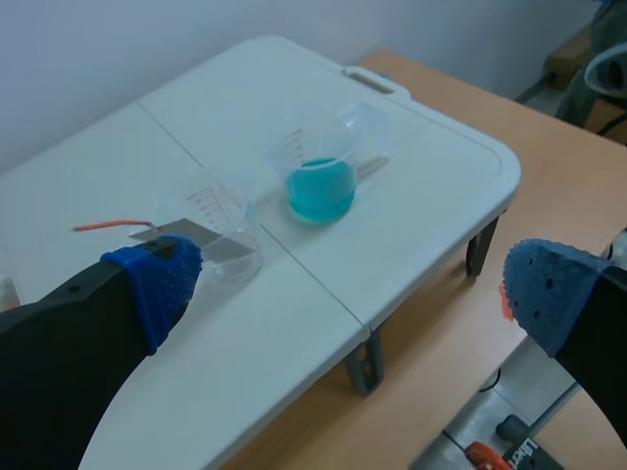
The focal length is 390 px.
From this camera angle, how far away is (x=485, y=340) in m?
0.555

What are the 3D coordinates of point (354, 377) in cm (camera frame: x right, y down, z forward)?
(4.5, 16.5, 46.8)

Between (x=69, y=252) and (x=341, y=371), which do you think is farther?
(x=341, y=371)

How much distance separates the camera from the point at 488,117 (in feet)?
2.678

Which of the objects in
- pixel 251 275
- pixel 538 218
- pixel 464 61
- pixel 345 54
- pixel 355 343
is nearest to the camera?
pixel 355 343

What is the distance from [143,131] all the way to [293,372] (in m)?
0.451

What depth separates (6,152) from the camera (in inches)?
24.96

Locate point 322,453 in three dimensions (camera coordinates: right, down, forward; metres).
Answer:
(0.008, 0.276, 0.498)

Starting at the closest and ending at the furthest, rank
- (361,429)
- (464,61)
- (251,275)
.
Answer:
(251,275) → (361,429) → (464,61)

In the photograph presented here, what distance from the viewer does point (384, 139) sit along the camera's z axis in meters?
0.483

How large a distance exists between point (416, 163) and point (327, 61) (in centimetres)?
27.6

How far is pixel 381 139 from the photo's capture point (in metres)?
0.481

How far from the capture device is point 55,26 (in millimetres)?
587

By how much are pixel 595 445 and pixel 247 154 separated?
55.3 centimetres

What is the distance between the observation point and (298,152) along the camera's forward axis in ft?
1.445

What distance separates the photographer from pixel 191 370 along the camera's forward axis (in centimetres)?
34.9

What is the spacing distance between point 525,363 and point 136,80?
125.6 centimetres

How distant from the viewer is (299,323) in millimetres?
359

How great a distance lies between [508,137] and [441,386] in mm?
525

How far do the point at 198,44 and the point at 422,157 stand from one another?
1.763 ft

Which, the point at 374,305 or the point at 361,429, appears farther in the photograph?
the point at 361,429

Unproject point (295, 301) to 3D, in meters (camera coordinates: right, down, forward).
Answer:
(-0.021, 0.057, 0.373)
